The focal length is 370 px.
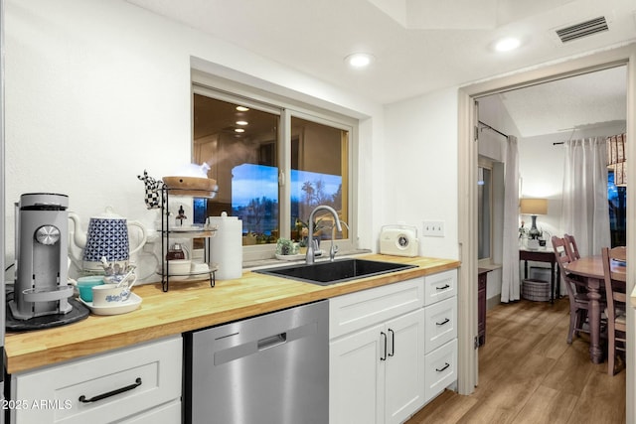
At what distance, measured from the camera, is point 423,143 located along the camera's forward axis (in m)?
2.67

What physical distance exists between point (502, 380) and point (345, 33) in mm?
2514

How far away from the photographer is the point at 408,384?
6.66ft

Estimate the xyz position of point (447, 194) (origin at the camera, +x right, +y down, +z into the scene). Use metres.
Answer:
(0.90, -0.12, 2.55)

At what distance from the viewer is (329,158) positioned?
284cm

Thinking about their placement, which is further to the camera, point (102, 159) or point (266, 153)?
point (266, 153)

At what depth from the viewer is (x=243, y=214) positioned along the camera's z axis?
2.25 metres

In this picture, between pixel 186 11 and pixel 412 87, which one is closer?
pixel 186 11

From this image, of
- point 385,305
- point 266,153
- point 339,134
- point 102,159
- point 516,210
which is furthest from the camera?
point 516,210

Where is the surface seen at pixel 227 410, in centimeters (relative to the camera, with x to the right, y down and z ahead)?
(-30, 65, 120)

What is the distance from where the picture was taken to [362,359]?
1740mm

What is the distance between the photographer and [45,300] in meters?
1.02

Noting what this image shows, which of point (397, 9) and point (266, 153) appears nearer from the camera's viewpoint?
point (397, 9)

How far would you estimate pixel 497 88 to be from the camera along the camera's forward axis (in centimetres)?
234

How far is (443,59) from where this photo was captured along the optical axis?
6.93 feet

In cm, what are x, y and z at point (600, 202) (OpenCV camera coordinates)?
(376, -13, 488)

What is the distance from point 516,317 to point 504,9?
3.56 meters

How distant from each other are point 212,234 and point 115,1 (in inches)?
41.6

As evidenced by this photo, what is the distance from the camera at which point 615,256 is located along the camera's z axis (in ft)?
8.50

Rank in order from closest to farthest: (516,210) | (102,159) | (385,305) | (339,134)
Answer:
(102,159) → (385,305) → (339,134) → (516,210)

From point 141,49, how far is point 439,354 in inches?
91.2

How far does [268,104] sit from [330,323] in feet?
4.72

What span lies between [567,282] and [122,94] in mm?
3864
